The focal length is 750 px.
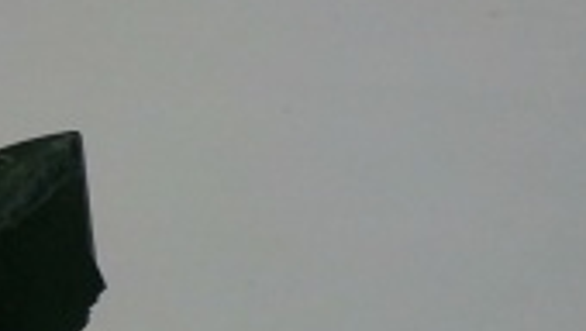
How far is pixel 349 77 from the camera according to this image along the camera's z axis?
0.293 meters

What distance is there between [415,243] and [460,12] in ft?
0.474

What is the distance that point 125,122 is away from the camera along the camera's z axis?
0.284 metres

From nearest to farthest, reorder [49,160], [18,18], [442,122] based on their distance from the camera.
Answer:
[49,160] → [442,122] → [18,18]

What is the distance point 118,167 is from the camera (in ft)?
0.864

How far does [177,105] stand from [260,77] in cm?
3.4

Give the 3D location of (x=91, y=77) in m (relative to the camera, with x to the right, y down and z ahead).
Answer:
(-0.081, -0.036, 0.311)

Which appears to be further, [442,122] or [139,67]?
[139,67]

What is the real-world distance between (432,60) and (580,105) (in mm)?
62

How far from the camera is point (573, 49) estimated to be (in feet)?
0.962

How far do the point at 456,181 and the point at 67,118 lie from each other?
147 mm

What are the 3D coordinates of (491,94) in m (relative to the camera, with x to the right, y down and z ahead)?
(0.075, -0.026, 0.273)

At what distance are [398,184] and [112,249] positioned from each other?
0.090 meters

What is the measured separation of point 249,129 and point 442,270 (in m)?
0.094

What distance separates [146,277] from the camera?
22.2 centimetres

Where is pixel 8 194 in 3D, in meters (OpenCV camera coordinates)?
(-0.027, 0.003, 0.075)

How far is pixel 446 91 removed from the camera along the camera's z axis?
10.99 inches

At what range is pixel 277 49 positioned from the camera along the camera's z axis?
31.5cm

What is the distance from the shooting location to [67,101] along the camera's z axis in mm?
299

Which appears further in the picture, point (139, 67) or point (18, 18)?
point (18, 18)

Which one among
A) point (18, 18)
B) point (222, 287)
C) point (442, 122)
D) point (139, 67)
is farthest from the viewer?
point (18, 18)

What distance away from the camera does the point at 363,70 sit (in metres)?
0.296
